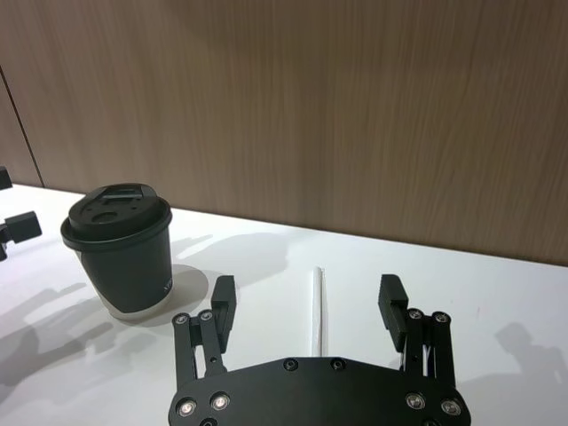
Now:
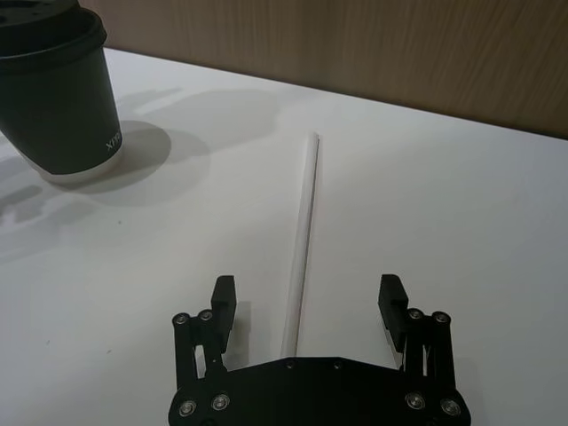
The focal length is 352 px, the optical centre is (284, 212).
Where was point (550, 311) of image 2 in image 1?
[511, 402]
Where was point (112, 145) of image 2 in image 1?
[167, 288]
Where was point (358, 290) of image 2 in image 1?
hidden
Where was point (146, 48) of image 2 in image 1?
[182, 204]
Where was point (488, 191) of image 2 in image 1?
[456, 306]
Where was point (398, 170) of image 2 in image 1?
hidden
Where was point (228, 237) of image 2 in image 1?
[258, 356]
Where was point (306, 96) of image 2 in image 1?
[308, 236]
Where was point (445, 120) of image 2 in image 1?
[419, 249]
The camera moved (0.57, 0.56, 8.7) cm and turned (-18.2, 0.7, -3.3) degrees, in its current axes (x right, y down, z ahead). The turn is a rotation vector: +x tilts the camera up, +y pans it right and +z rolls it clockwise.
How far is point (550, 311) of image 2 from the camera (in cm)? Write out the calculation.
In image 1: (511, 402)
Lens distortion: small
Corrected for the turn = (511, 402) rotated by (18.2, -0.7, 3.3) degrees = (473, 285)
Parallax in x = 473 - 550 = -77 px
Pixels from centre = 473 - 284 = 189 px
Depth = (focal length * move right - pixels from centre * move ahead) / parallax = (352 * 0.57 - 189 * 8.7) / (-77) = (200.64 - 1644.3) / (-77) = -1443.66 / (-77) = 18.7 cm
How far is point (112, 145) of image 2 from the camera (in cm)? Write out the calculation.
In image 1: (167, 288)
Lens distortion: small
Corrected for the turn = (167, 288) rotated by (18.2, -0.7, 3.3) degrees = (163, 168)
Parallax in x = 163 - 112 = 51 px
Pixels from centre = 163 - 284 = -121 px
Depth = (focal length * move right - pixels from centre * move ahead) / parallax = (352 * 0.57 - (-121) * 8.7) / 51 = (200.64 - (-1052.7)) / 51 = 1253.34 / 51 = 24.6 cm
